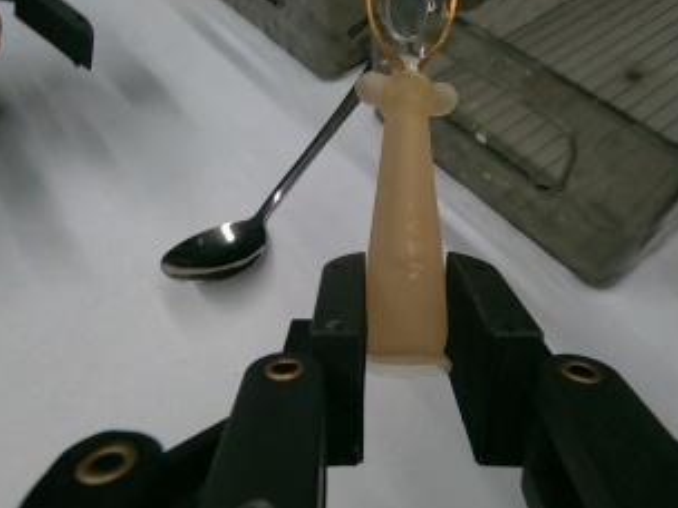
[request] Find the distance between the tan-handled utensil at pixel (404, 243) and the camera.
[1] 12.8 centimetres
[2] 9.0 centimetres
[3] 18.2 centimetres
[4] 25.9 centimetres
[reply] [2]
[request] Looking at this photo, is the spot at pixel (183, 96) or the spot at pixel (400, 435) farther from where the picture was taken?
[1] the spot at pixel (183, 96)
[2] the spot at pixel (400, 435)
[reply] [1]
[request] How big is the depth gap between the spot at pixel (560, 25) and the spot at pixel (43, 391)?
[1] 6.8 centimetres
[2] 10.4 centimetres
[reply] [2]
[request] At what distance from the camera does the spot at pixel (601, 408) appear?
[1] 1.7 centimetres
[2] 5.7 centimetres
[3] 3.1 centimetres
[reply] [2]
